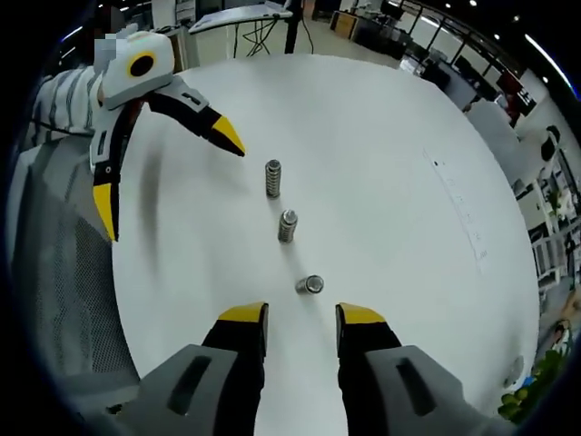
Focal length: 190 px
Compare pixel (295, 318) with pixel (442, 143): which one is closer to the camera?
pixel (295, 318)
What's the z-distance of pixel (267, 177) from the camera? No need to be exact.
196 mm
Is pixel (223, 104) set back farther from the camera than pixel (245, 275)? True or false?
true
